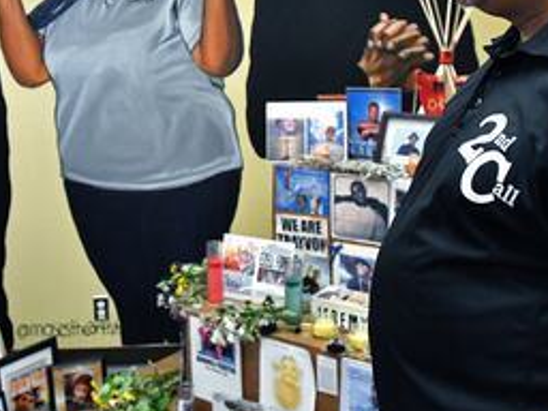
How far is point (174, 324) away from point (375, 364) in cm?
223

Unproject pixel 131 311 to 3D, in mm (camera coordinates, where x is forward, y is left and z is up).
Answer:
(3166, 672, -491)

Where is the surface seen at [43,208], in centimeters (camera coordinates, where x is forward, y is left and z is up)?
(303, 106, -2)

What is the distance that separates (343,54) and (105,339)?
1715mm

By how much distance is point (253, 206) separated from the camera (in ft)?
10.4

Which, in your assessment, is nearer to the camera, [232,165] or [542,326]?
[542,326]

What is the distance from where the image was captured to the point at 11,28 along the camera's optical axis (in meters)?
2.85

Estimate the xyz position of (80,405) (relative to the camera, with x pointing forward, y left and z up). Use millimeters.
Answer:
(2901, 833, -849)

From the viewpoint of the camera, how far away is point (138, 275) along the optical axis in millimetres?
3148

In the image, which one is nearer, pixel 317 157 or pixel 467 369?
pixel 467 369

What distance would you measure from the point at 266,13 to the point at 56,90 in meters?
1.00

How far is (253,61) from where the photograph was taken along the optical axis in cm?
303

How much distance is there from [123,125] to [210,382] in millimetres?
1246

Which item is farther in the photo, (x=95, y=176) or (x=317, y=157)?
(x=95, y=176)

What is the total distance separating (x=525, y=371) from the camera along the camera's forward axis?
0.91 m

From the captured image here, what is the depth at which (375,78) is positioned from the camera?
3115 mm

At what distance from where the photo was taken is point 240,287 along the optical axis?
7.51 ft

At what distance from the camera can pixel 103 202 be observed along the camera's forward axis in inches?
120

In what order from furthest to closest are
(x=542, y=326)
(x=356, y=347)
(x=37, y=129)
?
(x=37, y=129) → (x=356, y=347) → (x=542, y=326)

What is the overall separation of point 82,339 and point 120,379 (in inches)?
32.7

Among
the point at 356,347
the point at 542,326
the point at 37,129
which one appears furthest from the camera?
the point at 37,129

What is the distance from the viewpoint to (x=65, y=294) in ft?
10.2

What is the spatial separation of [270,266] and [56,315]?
137cm
